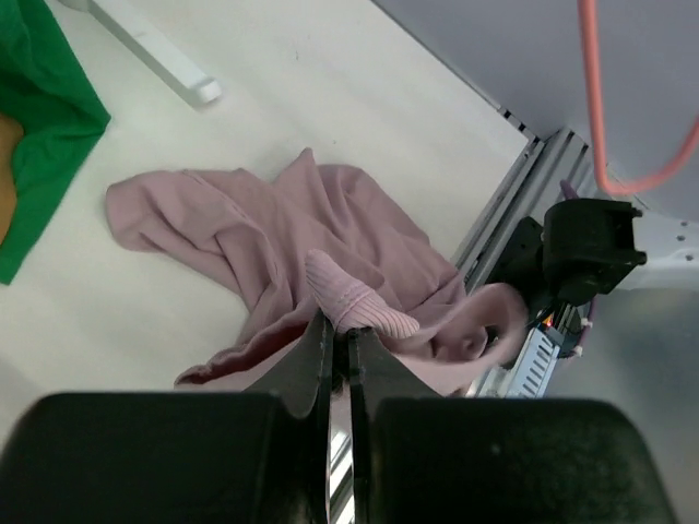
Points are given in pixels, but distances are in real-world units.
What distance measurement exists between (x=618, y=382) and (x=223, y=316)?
46.6 centimetres

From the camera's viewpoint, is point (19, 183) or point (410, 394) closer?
point (410, 394)

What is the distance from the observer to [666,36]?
51.3 cm

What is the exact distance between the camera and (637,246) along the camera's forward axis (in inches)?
13.98

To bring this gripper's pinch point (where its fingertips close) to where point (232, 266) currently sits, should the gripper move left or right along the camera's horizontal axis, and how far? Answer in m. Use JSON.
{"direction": "left", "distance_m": 0.104}

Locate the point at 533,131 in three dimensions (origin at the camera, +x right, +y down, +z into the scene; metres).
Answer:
(0.296, -0.218, 0.686)

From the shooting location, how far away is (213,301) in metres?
0.377

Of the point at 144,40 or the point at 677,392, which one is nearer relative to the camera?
the point at 144,40

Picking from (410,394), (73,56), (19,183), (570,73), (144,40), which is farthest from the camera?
(570,73)

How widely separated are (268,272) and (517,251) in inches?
12.02

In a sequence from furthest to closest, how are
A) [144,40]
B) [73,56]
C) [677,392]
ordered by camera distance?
1. [677,392]
2. [144,40]
3. [73,56]

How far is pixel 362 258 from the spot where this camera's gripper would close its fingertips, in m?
0.267

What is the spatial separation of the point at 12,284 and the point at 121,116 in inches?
7.23

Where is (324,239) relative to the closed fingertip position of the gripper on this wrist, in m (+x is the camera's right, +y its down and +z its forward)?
(-0.023, -0.045, 0.259)

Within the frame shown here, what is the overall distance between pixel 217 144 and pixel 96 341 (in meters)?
0.219

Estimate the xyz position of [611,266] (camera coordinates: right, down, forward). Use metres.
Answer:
(0.218, 0.001, 0.354)

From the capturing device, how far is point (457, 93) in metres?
0.599

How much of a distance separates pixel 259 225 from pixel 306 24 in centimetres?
31.2

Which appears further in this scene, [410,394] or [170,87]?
[170,87]

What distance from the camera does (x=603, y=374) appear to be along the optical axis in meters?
0.506

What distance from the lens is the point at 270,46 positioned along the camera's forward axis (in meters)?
0.506

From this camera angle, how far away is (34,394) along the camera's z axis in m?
0.308

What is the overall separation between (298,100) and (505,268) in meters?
0.307

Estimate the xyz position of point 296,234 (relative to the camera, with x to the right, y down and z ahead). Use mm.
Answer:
(-51, -30, 397)

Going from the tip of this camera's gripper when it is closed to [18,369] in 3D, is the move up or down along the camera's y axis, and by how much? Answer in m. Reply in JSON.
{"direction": "down", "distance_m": 0.057}

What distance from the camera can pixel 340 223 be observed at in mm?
419

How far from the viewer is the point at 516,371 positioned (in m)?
0.461
